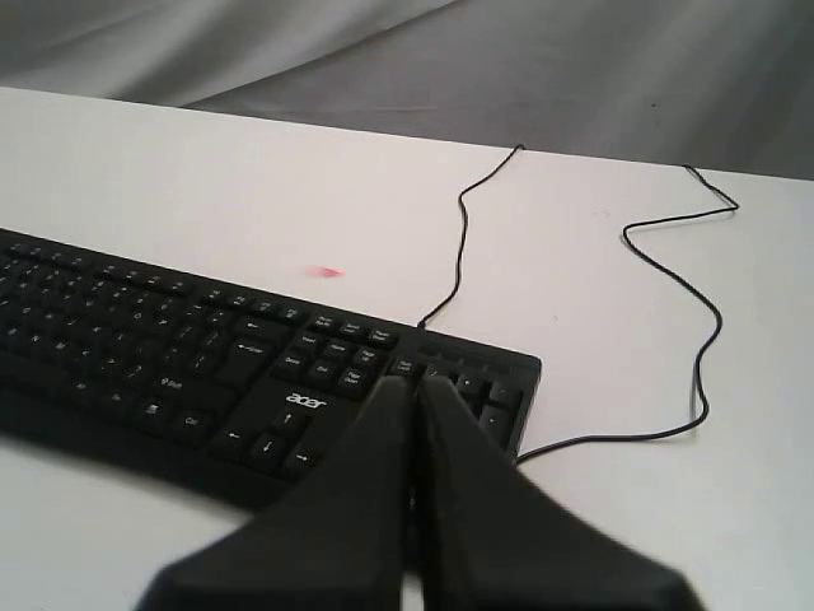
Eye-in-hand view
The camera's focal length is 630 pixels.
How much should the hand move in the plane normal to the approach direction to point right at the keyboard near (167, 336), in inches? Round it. 6 in to the left, 4 in down
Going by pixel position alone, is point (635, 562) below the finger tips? yes
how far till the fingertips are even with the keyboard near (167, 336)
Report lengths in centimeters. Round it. 24 cm
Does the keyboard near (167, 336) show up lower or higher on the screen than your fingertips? higher
